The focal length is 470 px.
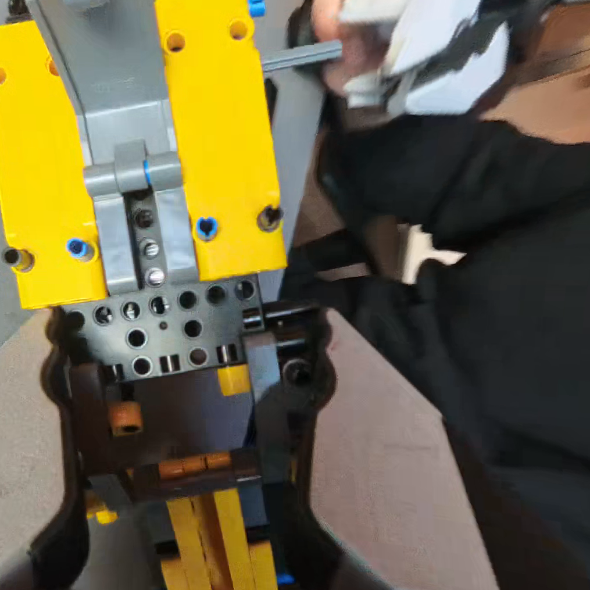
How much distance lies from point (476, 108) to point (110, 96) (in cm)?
19.0

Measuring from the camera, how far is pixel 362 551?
2.61 inches

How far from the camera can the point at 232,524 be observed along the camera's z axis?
14.6 centimetres

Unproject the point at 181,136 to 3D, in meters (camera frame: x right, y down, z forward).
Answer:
(-0.030, -0.040, 0.121)

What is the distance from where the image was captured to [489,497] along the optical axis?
3.14 inches

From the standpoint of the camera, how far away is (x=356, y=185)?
52.4 cm

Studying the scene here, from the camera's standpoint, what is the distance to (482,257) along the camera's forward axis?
386 millimetres

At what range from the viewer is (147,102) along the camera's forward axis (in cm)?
11.9

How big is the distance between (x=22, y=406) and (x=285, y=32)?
30.8 centimetres

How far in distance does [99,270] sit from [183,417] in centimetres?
9.6

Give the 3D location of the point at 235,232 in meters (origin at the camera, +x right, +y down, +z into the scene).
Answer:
(-0.017, -0.016, 0.123)

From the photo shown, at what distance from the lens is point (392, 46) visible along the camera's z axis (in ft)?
0.64

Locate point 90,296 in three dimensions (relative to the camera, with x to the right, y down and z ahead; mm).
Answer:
(-54, 0, 115)

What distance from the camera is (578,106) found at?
5397 millimetres

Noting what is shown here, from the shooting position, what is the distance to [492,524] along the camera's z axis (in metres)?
0.07
